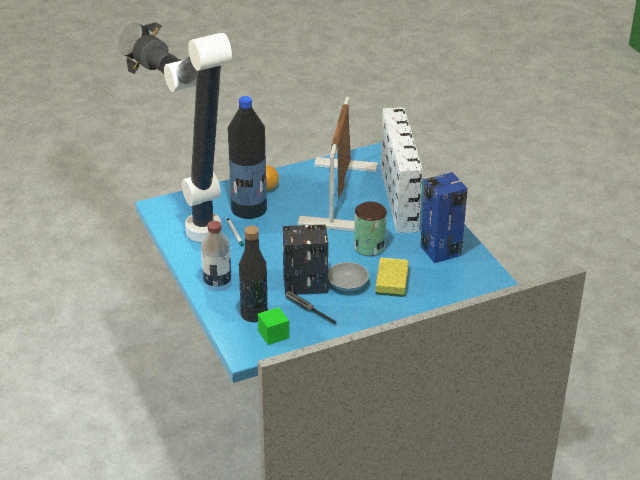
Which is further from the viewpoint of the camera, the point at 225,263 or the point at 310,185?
the point at 310,185

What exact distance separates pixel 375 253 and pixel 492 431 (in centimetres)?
49.3

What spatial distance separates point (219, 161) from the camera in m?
4.425

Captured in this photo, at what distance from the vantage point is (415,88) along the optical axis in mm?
4827

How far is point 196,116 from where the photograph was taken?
9.145 feet

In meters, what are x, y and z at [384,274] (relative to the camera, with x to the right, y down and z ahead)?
(0.146, 0.078, 2.891)

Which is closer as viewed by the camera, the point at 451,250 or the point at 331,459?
the point at 331,459

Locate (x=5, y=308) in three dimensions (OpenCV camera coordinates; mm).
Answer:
(-934, 203, 3794)

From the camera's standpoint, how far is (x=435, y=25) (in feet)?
17.159

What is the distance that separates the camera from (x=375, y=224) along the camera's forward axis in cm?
293.2

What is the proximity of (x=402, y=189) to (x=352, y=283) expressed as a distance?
0.260 meters

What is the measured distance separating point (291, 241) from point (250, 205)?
12.39 inches

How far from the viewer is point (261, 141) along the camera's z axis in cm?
299.2

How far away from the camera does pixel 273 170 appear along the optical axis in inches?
124.91

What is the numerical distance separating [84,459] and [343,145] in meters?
1.066

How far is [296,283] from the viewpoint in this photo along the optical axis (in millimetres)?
2857

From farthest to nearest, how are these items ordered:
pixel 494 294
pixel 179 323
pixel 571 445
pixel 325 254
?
1. pixel 179 323
2. pixel 571 445
3. pixel 325 254
4. pixel 494 294
